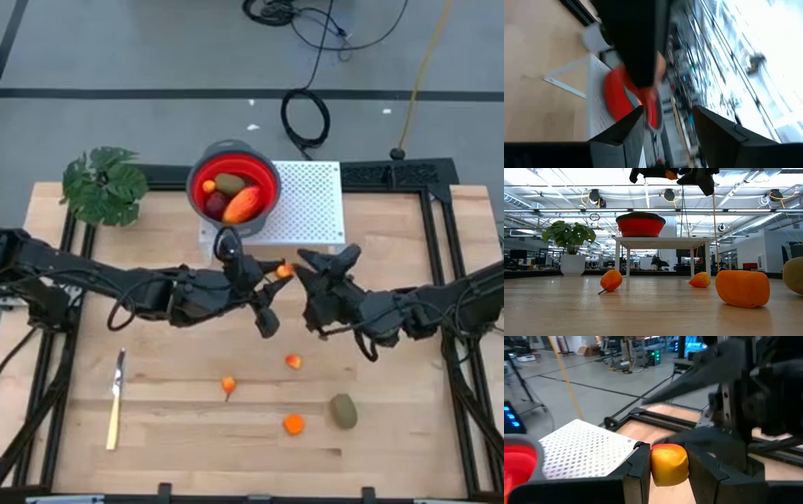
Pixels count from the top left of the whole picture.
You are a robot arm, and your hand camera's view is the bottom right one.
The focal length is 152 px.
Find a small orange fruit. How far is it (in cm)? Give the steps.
Position in the image: (668, 464)
Edges: (669, 443), (669, 486)
Span in the image = 486 - 443 = 43 px
Actual span ≈ 2.6 cm
Distance from the camera = focal length * actual span / span in the image = 152 * 2.6 / 43 = 9.2 cm
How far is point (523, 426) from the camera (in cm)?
206.3
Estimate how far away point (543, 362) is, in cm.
545.3
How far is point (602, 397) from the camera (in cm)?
298.2
